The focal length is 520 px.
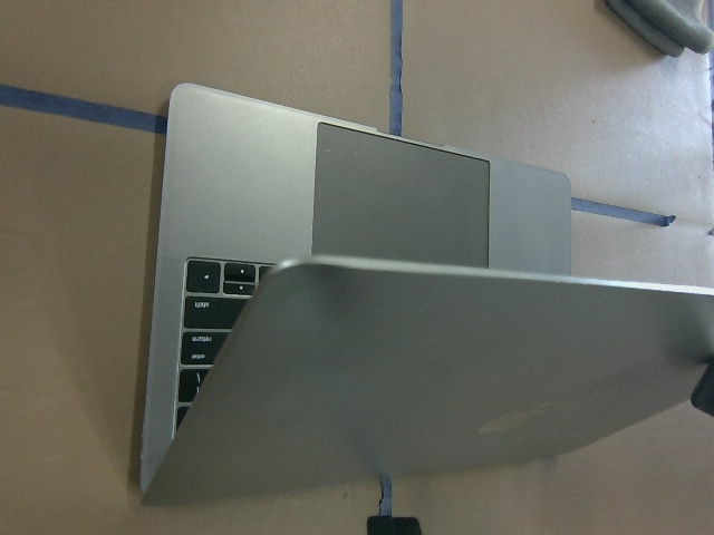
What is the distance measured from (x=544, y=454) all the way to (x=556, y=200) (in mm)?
192

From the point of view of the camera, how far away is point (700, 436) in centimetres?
49.2

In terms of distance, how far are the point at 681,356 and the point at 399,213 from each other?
0.17 meters

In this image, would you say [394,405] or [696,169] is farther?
[696,169]

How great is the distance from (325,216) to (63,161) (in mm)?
139

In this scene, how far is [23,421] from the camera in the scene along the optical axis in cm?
23.9

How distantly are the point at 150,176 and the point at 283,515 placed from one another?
20.1 cm

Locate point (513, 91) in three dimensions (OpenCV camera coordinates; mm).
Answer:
(122, -140, 406)

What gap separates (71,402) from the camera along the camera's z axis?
0.25 metres

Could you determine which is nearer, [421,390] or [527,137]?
[421,390]

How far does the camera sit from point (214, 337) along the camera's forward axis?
0.28 meters

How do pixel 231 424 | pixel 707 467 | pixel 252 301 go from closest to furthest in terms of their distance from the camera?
pixel 252 301 → pixel 231 424 → pixel 707 467

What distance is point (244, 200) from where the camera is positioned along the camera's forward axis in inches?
11.36

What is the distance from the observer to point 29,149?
24.8 cm

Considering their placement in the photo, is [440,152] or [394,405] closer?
[394,405]

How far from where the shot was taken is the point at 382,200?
13.06 inches

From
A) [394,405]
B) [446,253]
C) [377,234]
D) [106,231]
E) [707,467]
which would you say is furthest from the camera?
[707,467]

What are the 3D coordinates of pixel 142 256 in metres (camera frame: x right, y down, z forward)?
(-0.111, -0.007, 0.268)

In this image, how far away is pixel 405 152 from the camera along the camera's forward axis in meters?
0.34

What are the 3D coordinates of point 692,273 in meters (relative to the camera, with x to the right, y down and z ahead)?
(0.326, 0.003, 0.504)

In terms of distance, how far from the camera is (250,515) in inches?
11.24

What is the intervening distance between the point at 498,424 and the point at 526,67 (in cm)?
28.7
